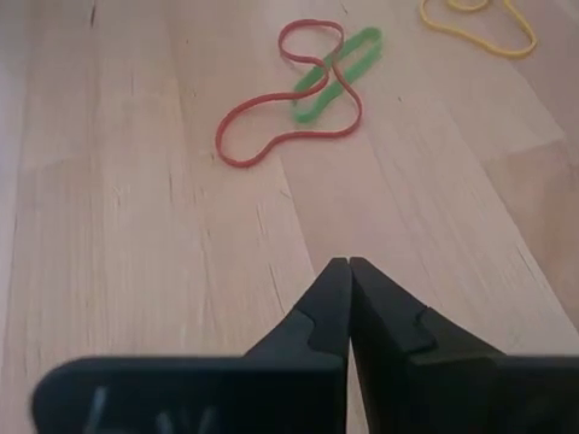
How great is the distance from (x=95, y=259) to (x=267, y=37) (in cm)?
16.9

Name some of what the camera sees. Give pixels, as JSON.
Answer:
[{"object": "green band", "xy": [338, 59]}, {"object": "red band", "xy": [278, 121]}]

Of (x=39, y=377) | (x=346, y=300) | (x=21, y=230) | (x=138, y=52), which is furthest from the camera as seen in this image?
(x=138, y=52)

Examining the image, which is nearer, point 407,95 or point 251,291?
point 251,291

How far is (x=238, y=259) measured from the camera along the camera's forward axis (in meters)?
0.186

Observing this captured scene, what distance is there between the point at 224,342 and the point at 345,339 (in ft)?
0.381

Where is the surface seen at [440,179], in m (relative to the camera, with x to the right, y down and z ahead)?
(0.075, -0.019, 0.190)

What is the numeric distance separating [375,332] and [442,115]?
0.548 ft

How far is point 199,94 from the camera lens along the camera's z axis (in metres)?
0.239

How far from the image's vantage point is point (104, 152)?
0.748 ft

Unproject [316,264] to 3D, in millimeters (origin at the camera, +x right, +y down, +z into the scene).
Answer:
(13, 22, 179)

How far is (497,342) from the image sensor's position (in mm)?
152

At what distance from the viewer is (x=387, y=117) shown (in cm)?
21.2

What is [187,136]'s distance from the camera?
22.5 cm

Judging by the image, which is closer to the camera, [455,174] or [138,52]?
[455,174]

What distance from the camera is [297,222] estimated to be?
190 millimetres

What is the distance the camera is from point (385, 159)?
200mm

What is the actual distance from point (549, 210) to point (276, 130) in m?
0.142
